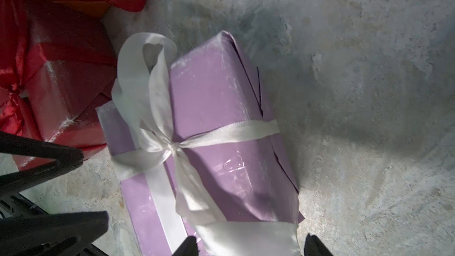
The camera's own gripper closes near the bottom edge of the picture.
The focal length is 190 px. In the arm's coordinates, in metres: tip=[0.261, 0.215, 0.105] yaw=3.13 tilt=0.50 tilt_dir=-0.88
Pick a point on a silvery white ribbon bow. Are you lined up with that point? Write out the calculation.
Silvery white ribbon bow: at (263, 241)
Spot straight below the gripper: (259, 225)
Error right in the image ≈ 0.003 m
Error up in the image ≈ -0.009 m
Image right, in the arm's axes = (cos(yaw), sin(yaw)) = (cos(3.13), sin(3.13)) = (-1.000, 0.012)
Image up, in the arm's axes = (-sin(yaw), cos(yaw)) = (-0.012, -1.000)
Move = error right × image right + error up × image up = 0.003 × (-1.000, 0.012) + (-0.009) × (-0.012, -1.000) = (-0.003, 0.009) m
Goal = tip + move = (0.261, 0.215) + (-0.003, 0.009) = (0.258, 0.224) m
Length of the move = √((-0.003)² + 0.009²) = 0.009 m
Lined up (within 0.02 m)? 0.009 < 0.02, so yes
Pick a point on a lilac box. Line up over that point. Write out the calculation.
Lilac box: at (217, 95)
Spot straight below the gripper: (259, 225)
Error right in the image ≈ -0.029 m
Error up in the image ≈ 0.075 m
Image right, in the arm's axes = (cos(yaw), sin(yaw)) = (cos(3.13), sin(3.13)) = (-1.000, 0.012)
Image up, in the arm's axes = (-sin(yaw), cos(yaw)) = (-0.012, -1.000)
Move = error right × image right + error up × image up = -0.029 × (-1.000, 0.012) + 0.075 × (-0.012, -1.000) = (0.028, -0.075) m
Goal = tip + move = (0.261, 0.215) + (0.028, -0.075) = (0.289, 0.140) m
Length of the move = √(0.028² + (-0.075)²) = 0.080 m
Lined up to begin with (within 0.02 m)? 0.080 ≥ 0.02, so no
